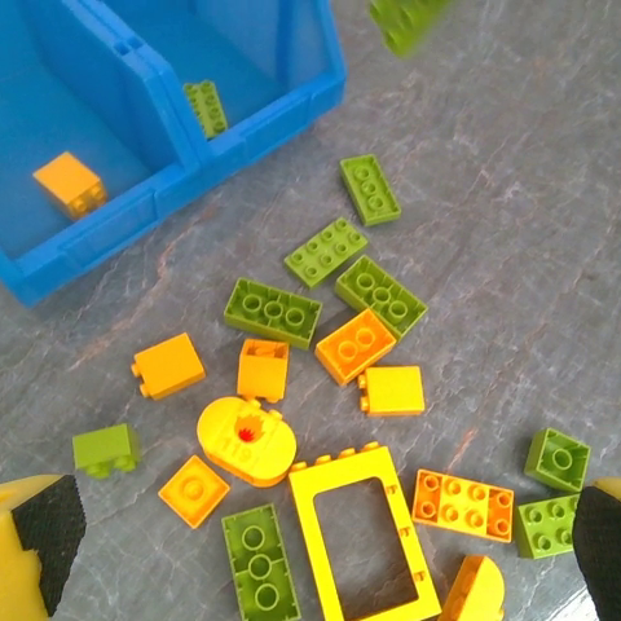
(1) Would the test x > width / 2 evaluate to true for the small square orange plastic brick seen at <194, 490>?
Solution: no
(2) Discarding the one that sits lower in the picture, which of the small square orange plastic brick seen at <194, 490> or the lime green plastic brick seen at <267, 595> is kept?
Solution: the small square orange plastic brick
